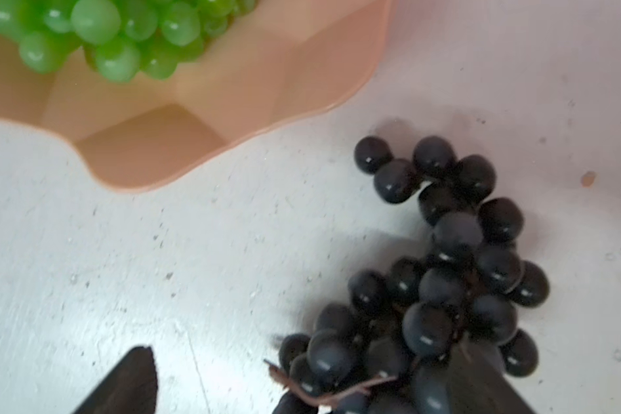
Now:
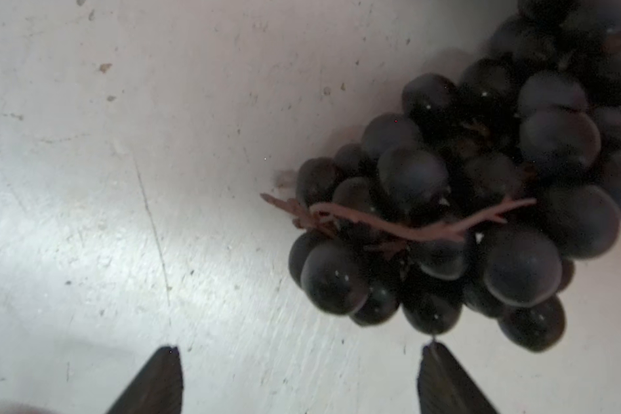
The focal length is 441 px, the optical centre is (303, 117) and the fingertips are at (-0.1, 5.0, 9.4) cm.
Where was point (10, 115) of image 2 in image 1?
[119, 309]
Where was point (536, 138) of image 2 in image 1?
[408, 327]
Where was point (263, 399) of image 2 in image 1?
out of view
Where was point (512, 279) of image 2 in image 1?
out of view
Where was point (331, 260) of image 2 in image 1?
out of view
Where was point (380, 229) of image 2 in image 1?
[308, 395]
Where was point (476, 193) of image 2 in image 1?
[369, 369]
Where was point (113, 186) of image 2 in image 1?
[176, 353]
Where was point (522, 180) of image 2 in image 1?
[403, 359]
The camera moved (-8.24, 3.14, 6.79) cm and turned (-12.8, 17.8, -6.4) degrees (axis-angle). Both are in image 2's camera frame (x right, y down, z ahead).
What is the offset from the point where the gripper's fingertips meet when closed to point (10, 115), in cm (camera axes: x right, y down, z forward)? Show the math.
In image 1: (119, 309)
Lens distortion: small
Corrected for the turn = (119, 309) rotated by (12.8, -17.8, 6.4) degrees = (-70, 195)
Shift in x = -70 − 10 = -80 px
Pixels from centre = -70 − 303 = -373 px
Depth = (focal length × move right − pixels from centre × move ahead) ÷ shift = (441 × (-8.24) − (-373) × 6.79) ÷ (-80) = (-3633.84 − (-2532.67)) ÷ (-80) = -1101.17 ÷ (-80) = 13.8 cm
Right of the camera = (x − centre x) × depth ÷ focal length = (10 − 303) × 13.8 ÷ 441 = -9.2 cm
Down from the camera = (y − centre y) × depth ÷ focal length = (115 − 117) × 13.8 ÷ 441 = -0.1 cm
From the fingertips = (right, down, depth) − fingertips = (-9.2, -0.1, 13.8) − (-0.1, 5.0, 9.4) = (-9.1, -5.1, 4.4) cm
Is that point where the fingertips would close? no
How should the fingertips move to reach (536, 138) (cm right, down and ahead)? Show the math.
In image 1: (408, 327)
Lens distortion: small
Corrected for the turn = (408, 327) rotated by (12.8, -17.8, 6.4) degrees = (250, 215)
Shift in x = 250 − 536 = -286 px
Pixels from centre = 250 − 303 = -53 px
Depth = (focal length × move right − pixels from centre × move ahead) ÷ shift = (441 × (-8.24) − (-53) × 6.79) ÷ (-286) = (-3633.84 − (-359.87)) ÷ (-286) = -3273.97 ÷ (-286) = 11.4 cm
Right of the camera = (x − centre x) × depth ÷ focal length = (536 − 303) × 11.4 ÷ 441 = 6.0 cm
Down from the camera = (y − centre y) × depth ÷ focal length = (138 − 117) × 11.4 ÷ 441 = 0.5 cm
From the fingertips = (right, down, depth) − fingertips = (6.0, 0.5, 11.4) − (-0.1, 5.0, 9.4) = (6.1, -4.5, 2.0) cm
Is that point where the fingertips would close? no
